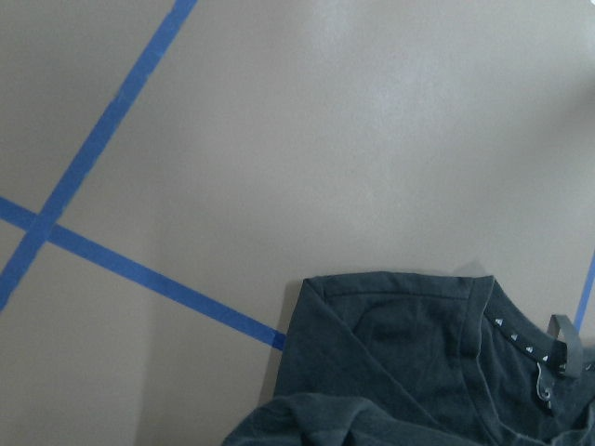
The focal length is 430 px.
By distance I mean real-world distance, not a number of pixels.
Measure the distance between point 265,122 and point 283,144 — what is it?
0.058 feet

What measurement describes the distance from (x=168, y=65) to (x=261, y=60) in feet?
0.191

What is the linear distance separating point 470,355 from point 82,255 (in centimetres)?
27.1

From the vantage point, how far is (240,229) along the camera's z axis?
264 millimetres

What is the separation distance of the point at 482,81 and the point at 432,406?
9.99 inches

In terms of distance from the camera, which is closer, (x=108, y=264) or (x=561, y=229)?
(x=108, y=264)

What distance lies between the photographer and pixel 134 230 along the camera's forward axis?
24.1 cm

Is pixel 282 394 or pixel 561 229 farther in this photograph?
pixel 561 229

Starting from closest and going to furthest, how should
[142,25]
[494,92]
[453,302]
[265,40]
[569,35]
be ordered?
[142,25]
[265,40]
[453,302]
[494,92]
[569,35]

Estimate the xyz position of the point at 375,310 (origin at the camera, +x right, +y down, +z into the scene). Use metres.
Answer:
(0.052, 0.058, 0.294)

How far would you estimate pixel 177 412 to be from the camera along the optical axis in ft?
0.800

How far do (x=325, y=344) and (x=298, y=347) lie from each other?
0.018 meters

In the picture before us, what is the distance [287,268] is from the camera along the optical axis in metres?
0.275

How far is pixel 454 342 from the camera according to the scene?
1.041ft

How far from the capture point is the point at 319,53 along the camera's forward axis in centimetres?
29.2

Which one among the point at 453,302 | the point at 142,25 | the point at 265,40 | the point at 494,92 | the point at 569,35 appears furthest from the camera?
the point at 569,35

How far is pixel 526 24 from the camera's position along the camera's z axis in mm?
371

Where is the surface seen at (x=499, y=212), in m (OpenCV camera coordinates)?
(0.162, -0.011, 0.347)

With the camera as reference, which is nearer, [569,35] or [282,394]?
[282,394]

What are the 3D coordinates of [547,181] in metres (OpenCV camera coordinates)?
(0.213, -0.038, 0.370)

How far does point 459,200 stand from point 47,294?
28.1cm

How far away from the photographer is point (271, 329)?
26.9 centimetres

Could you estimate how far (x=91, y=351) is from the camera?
0.752 ft
